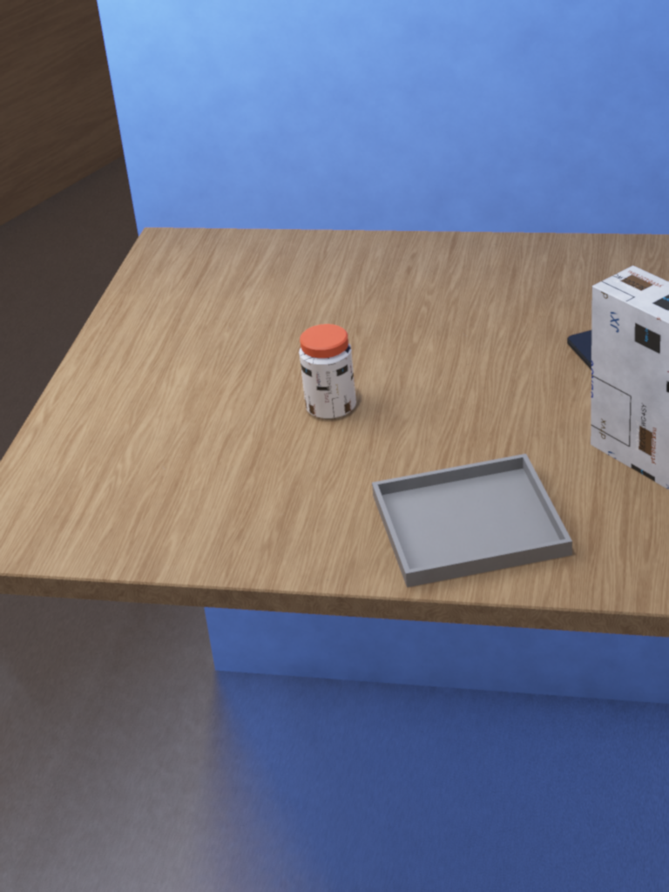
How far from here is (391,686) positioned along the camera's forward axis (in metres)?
2.772

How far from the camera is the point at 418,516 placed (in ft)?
5.570

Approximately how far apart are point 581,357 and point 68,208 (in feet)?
9.206

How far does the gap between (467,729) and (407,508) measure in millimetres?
1055

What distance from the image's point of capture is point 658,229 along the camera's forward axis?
2.172 metres

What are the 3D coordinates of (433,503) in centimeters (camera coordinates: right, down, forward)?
(10.8, 6.3, 171.4)

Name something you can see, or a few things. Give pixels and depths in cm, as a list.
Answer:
- jar [327,371]: 182.6 cm

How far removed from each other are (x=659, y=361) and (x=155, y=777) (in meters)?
1.363

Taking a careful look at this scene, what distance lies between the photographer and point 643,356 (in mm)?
1645

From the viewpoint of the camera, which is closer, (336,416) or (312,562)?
(312,562)

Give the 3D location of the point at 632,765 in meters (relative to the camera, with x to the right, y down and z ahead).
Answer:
(0.489, 0.523, 2.574)

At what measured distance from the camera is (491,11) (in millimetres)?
2038

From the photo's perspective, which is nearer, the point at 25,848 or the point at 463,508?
the point at 463,508

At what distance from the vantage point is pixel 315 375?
1.832 m

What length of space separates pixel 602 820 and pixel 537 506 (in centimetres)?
97.2

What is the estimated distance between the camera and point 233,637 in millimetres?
2788

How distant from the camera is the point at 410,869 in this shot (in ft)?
7.999

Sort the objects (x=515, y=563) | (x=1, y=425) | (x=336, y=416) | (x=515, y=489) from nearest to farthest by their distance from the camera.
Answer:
(x=515, y=563) < (x=515, y=489) < (x=336, y=416) < (x=1, y=425)
